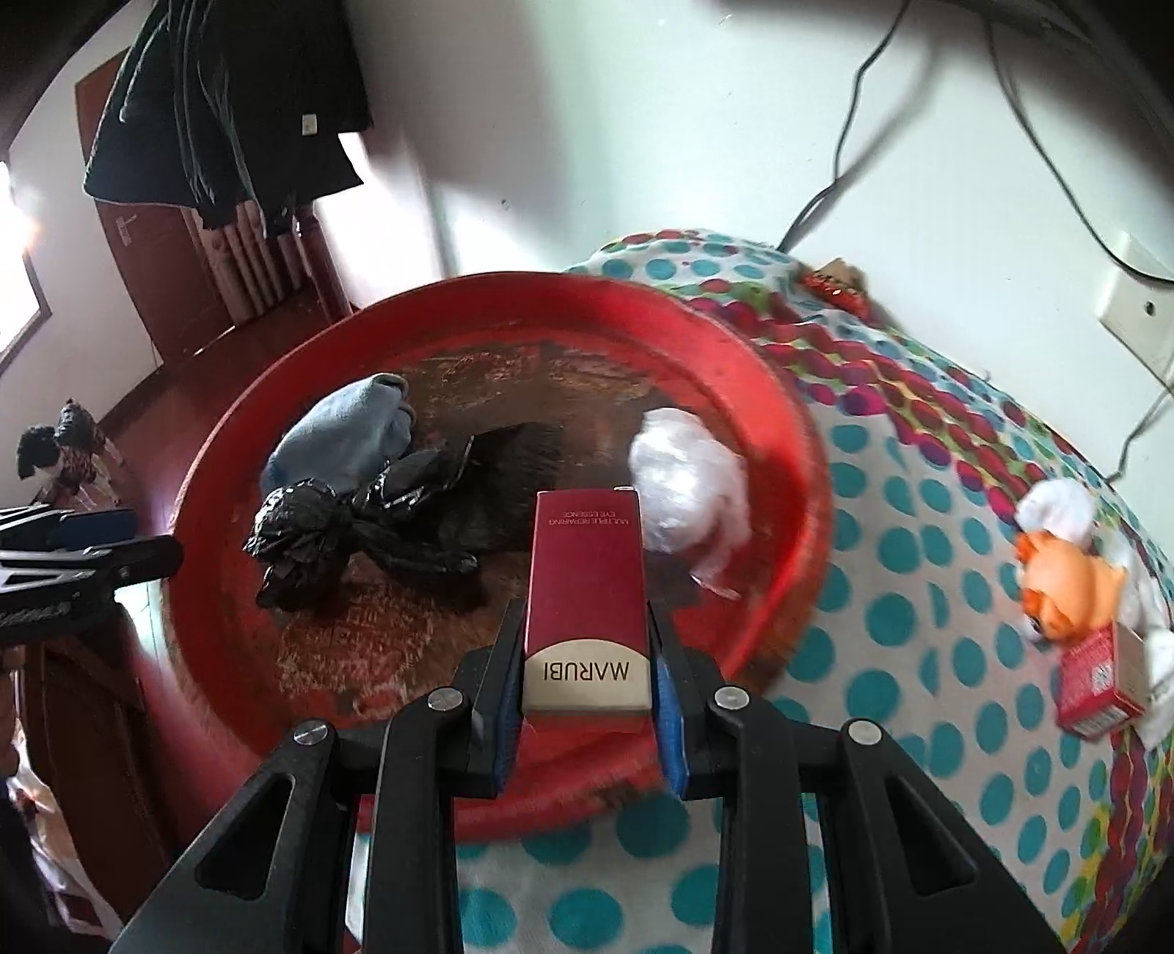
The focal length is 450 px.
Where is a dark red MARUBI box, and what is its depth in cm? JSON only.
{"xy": [587, 587], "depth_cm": 10.6}
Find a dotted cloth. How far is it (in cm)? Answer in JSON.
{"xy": [917, 514], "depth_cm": 19.1}
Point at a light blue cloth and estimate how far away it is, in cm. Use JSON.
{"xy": [345, 434], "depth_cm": 20.0}
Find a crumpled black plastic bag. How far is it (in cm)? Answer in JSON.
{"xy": [352, 522], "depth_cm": 15.9}
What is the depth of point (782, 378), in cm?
20.1
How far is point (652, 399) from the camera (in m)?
0.250
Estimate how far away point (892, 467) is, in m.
0.199
